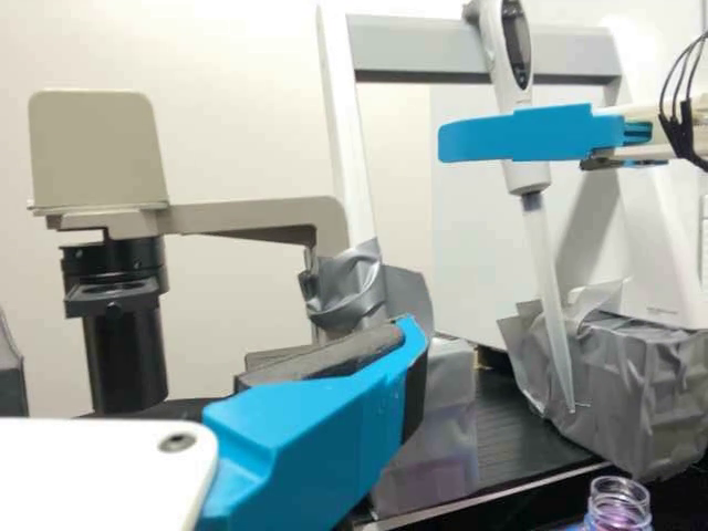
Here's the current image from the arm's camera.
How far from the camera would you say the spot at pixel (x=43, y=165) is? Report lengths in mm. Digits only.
280
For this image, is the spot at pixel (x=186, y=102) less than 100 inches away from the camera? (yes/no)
Yes.
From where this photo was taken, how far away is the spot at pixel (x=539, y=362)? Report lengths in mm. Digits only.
515
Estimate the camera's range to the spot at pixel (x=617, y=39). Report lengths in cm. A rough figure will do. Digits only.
44
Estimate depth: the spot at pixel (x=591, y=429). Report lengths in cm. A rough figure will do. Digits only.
43
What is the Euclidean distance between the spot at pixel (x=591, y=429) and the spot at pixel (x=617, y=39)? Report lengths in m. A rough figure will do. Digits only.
0.35
